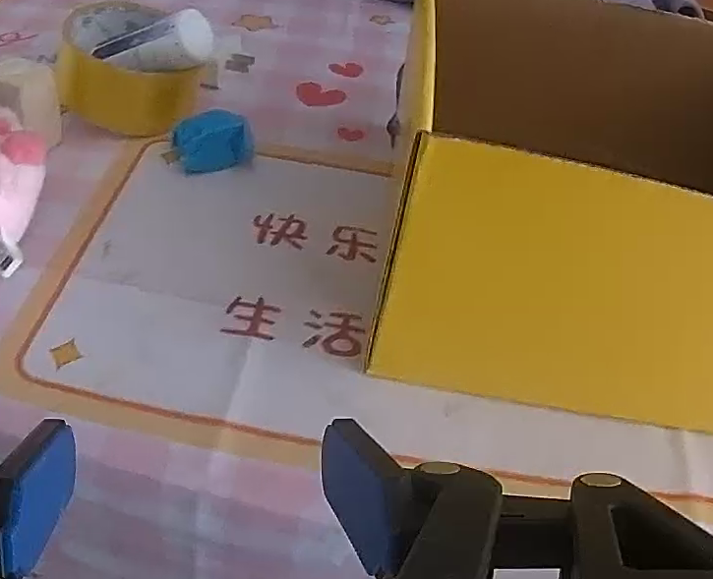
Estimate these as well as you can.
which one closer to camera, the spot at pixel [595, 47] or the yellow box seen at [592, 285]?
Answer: yellow box seen at [592, 285]
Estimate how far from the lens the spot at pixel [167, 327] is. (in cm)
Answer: 31.1
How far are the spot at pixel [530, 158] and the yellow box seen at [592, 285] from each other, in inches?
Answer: 2.3
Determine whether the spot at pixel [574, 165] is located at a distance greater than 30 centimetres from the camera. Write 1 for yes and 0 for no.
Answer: 0
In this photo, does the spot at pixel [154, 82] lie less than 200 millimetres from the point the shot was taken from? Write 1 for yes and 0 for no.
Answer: 0
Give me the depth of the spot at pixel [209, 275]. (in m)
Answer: 0.339
